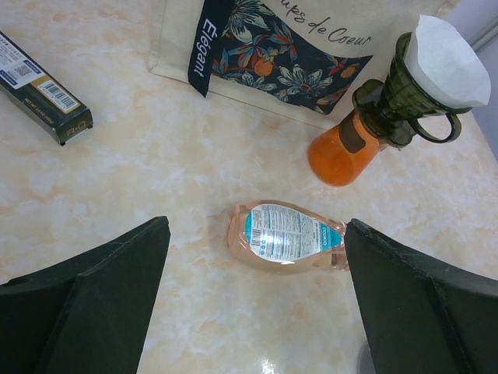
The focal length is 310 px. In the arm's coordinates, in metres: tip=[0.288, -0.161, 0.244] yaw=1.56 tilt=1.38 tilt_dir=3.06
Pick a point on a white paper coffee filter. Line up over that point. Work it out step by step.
White paper coffee filter: pixel (441, 61)
Going straight down, the gripper lands at: (184, 294)
Error right in the picture ≈ 0.185 m
Error up in the picture ≈ 0.188 m
Picture right, in the arm's axes = (cos(yaw), sin(yaw)) = (cos(1.56), sin(1.56)) = (0.011, 1.000)
Picture up, in the arm's axes = (-sin(yaw), cos(yaw)) = (-1.000, 0.011)
Move = error right · picture right + error up · picture up = 0.185 · (0.011, 1.000) + 0.188 · (-1.000, 0.011) = (-0.186, 0.187) m
Target = tip + move = (0.288, -0.161) + (-0.186, 0.187) = (0.102, 0.026) m
Distance to move = √((-0.186)² + 0.187²) = 0.264 m
Already lined up (within 0.02 m)? 0.264 ≥ 0.02, so no
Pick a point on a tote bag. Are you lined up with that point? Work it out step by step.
Tote bag: pixel (292, 58)
Going straight down, the gripper lands at: (184, 294)
Error right in the picture ≈ 0.089 m
Error up in the picture ≈ 0.280 m
Picture right, in the arm's axes = (cos(yaw), sin(yaw)) = (cos(1.56), sin(1.56)) = (0.011, 1.000)
Picture up, in the arm's axes = (-sin(yaw), cos(yaw)) = (-1.000, 0.011)
Move = error right · picture right + error up · picture up = 0.089 · (0.011, 1.000) + 0.280 · (-1.000, 0.011) = (-0.279, 0.092) m
Target = tip + move = (0.288, -0.161) + (-0.279, 0.092) = (0.009, -0.069) m
Distance to move = √((-0.279)² + 0.092²) = 0.294 m
Lined up (within 0.02 m)? 0.294 ≥ 0.02, so no
